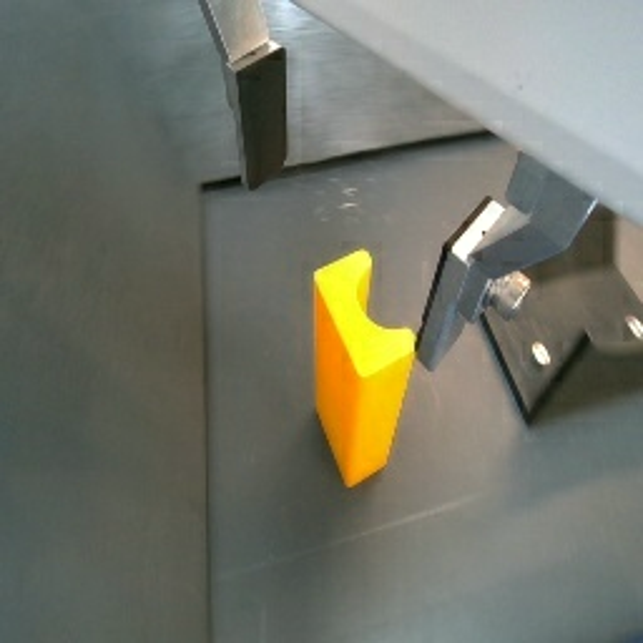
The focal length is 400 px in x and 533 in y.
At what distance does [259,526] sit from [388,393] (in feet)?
0.349

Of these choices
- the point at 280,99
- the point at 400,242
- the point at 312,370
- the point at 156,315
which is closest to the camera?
the point at 280,99

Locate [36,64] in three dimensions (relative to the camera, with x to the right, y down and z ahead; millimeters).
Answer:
(-186, -131, 261)

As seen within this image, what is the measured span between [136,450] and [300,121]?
0.257m

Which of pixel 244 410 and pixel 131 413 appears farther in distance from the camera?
pixel 244 410

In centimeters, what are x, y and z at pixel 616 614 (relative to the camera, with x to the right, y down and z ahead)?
(16.1, 11.6, 20.8)

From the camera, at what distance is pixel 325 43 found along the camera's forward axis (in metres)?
0.357

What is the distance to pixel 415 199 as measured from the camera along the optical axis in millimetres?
357

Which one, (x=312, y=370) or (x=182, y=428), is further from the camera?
(x=312, y=370)

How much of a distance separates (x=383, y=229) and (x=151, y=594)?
0.259m

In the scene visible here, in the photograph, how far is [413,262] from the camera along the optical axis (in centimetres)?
32.3

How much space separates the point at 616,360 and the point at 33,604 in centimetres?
29.2

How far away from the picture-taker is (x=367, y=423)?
190 mm

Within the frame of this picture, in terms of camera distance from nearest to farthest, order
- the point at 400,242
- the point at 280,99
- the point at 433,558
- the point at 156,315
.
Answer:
the point at 280,99
the point at 433,558
the point at 156,315
the point at 400,242

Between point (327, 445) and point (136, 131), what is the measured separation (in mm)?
241

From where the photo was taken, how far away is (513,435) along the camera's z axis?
0.254 metres

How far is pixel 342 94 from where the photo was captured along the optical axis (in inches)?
14.31

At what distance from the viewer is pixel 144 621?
0.586 feet

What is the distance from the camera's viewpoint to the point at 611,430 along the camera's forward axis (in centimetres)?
25.5

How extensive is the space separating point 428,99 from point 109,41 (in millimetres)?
288

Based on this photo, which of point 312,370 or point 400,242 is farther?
point 400,242

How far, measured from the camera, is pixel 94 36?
0.319 meters

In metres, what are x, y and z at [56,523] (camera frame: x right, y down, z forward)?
(-0.110, 0.064, 0.167)
